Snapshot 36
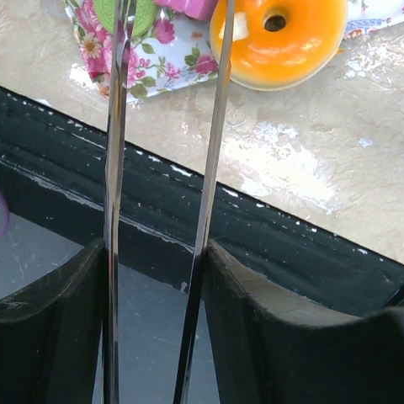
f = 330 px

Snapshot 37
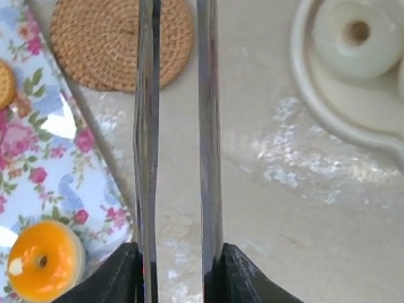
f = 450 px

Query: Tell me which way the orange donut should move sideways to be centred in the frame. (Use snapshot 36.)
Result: left
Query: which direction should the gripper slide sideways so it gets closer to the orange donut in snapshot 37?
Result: left
